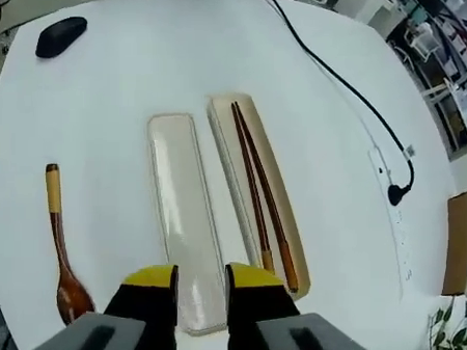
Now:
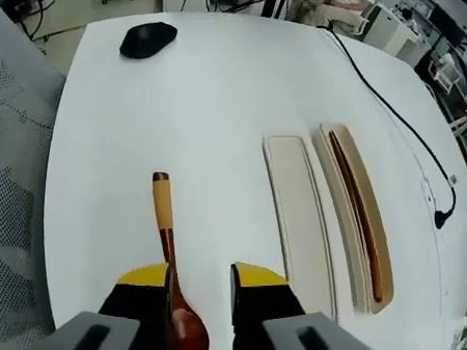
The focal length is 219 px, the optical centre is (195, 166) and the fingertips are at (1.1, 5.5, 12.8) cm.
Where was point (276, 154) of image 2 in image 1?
[157, 133]
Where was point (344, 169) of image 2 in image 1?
[244, 143]
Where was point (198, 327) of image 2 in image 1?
[82, 294]
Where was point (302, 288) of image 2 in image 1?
[184, 269]
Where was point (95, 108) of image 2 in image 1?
[13, 110]
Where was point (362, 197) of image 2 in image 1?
[267, 174]
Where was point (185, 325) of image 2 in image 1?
[68, 292]
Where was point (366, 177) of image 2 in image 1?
[270, 150]
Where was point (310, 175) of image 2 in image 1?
[196, 151]
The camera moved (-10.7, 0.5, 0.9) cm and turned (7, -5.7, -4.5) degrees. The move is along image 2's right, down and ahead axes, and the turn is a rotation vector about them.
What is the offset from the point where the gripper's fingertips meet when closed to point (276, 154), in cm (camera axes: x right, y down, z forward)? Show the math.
Match in image 1: (157, 133)
Lens distortion: small
Corrected for the turn = (157, 133) rotated by (-7, 5.7, 4.5) degrees = (181, 158)
Disparity in x = 181 - 276 = -95 px
Pixels from centre = 181 - 195 = -14 px
Depth = (focal length * move right - pixels from centre * move ahead) / disparity = (219 * (-10.7) - (-14) * 0.9) / (-95) = (-2343.3 - (-12.6)) / (-95) = -2330.7 / (-95) = 24.5 cm
Right of the camera: about 9.5 cm
Down from the camera: about -1.5 cm
From the fingertips = (right, down, depth) - fingertips = (9.5, -1.5, 24.5) - (1.1, 5.5, 12.8) = (8.4, -7.0, 11.7) cm
Is that point where the fingertips would close? no
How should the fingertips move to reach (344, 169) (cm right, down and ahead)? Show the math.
Match in image 1: (244, 143)
Lens distortion: too large to triangulate
Estimated depth: about 23.1 cm
Right of the camera: about 18.7 cm
Down from the camera: about 0.4 cm
From the fingertips = (right, down, depth) - fingertips = (18.7, 0.4, 23.1) - (1.1, 5.5, 12.8) = (17.6, -5.1, 10.3) cm
Is that point where the fingertips would close? no
